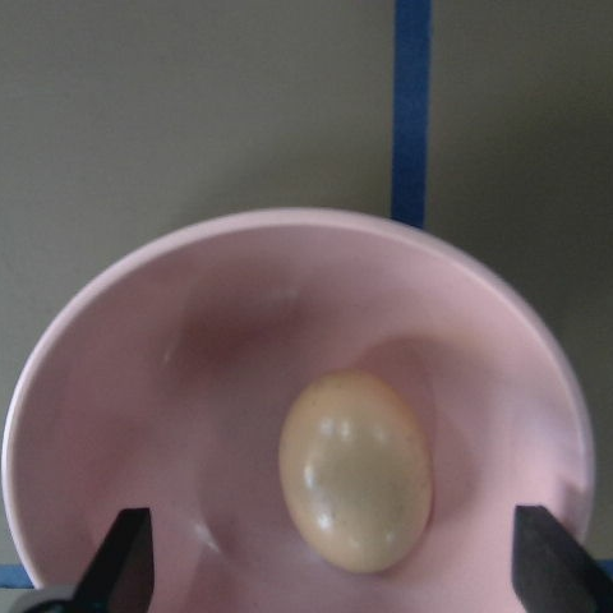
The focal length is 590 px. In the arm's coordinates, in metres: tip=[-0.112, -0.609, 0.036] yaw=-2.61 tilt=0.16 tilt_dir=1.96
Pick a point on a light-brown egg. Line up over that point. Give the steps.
Light-brown egg: at (358, 470)
Where the gripper would land: (328, 520)
Offset right in the image ≈ 0.007 m
Offset up in the image ≈ 0.014 m
Image right, in the arm's axes = (cos(yaw), sin(yaw)) = (cos(-2.61), sin(-2.61)) = (-0.862, -0.507)
Image up, in the arm's axes = (-sin(yaw), cos(yaw)) = (0.507, -0.862)
Move = offset right × image right + offset up × image up = 0.007 × (-0.862, -0.507) + 0.014 × (0.507, -0.862) = (0.001, -0.016) m
Target = tip + move = (-0.112, -0.609) + (0.001, -0.016) = (-0.111, -0.625) m
Distance to move = √(0.001² + (-0.016)²) = 0.016 m
Lined up already (within 0.02 m)? 0.016 < 0.02, so yes
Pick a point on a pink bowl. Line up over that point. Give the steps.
Pink bowl: at (128, 318)
Where the gripper would land: (328, 520)
Offset right in the image ≈ -0.049 m
Offset up in the image ≈ 0.058 m
Image right, in the arm's axes = (cos(yaw), sin(yaw)) = (cos(-2.61), sin(-2.61)) = (-0.862, -0.507)
Image up, in the arm's axes = (-sin(yaw), cos(yaw)) = (0.507, -0.862)
Move = offset right × image right + offset up × image up = -0.049 × (-0.862, -0.507) + 0.058 × (0.507, -0.862) = (0.072, -0.025) m
Target = tip + move = (-0.112, -0.609) + (0.072, -0.025) = (-0.040, -0.634) m
Distance to move = √(0.072² + (-0.025)²) = 0.076 m
Lined up already (within 0.02 m)? 0.076 ≥ 0.02, so no
